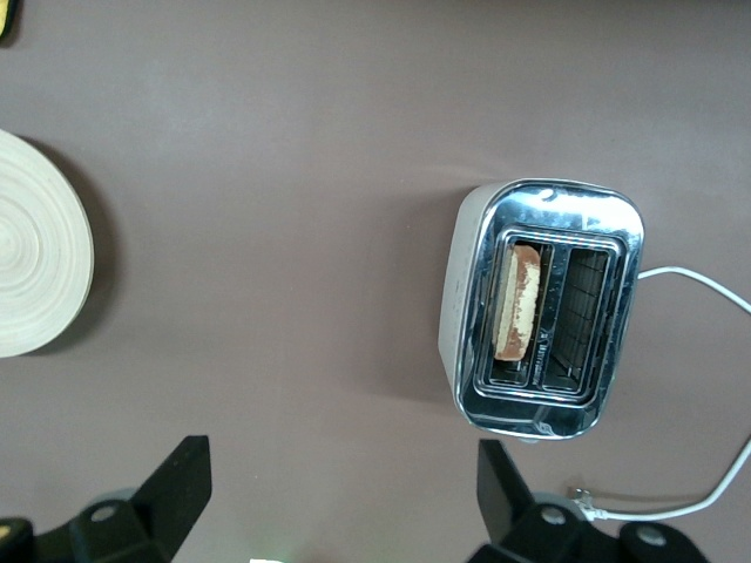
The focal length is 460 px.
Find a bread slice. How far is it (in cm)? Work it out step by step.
Location: (520, 270)
Edges: (509, 360), (524, 246)
Apparent size = √((524 − 509)² + (360 − 246)²) = 115 px
Actual size ≈ 10.0 cm
Depth = focal length × actual size ÷ apparent size = 460 × 10.0 ÷ 115 = 40.0 cm
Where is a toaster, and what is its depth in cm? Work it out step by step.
Location: (582, 229)
Edges: (512, 434), (558, 180)
Apparent size = √((558 − 512)² + (434 − 180)²) = 258 px
Actual size ≈ 24.5 cm
Depth = focal length × actual size ÷ apparent size = 460 × 24.5 ÷ 258 = 43.7 cm
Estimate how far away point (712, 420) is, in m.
0.629
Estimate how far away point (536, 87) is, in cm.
55.6
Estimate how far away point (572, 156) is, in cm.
57.1
